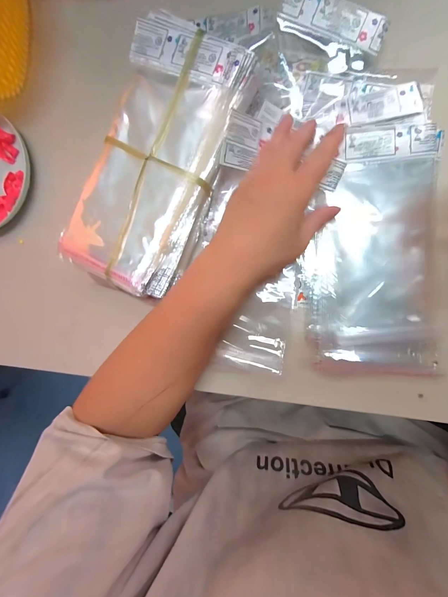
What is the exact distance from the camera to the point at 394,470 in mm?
264

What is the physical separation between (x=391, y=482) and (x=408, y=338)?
0.461 feet

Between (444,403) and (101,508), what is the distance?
1.011 ft

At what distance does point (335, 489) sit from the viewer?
0.750 ft

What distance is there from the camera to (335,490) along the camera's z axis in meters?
0.23

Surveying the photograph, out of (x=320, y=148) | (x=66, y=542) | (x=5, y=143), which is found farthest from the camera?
(x=5, y=143)

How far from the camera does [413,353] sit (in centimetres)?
25.0

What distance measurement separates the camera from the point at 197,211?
0.872 ft

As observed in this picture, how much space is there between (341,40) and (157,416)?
38.9 cm

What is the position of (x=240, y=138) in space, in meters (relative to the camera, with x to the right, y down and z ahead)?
(0.016, -0.157, 0.253)

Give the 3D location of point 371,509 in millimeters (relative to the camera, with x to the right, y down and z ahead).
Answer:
(125, 179, 219)

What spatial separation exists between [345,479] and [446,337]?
16.5cm

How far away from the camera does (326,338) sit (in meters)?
0.26

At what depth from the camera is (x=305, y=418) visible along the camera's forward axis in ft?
1.13

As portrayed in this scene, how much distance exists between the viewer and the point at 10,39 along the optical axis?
28.4cm

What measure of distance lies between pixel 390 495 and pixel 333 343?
14.6 cm

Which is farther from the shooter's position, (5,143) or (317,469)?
(5,143)

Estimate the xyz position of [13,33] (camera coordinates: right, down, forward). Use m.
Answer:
(-0.229, -0.290, 0.287)

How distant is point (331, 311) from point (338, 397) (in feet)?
0.28

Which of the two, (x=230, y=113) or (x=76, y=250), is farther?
(x=76, y=250)

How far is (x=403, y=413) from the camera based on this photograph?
25.0cm

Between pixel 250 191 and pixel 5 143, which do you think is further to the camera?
pixel 5 143

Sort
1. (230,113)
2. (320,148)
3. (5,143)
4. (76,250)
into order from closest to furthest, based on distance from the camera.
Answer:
(320,148) → (230,113) → (76,250) → (5,143)
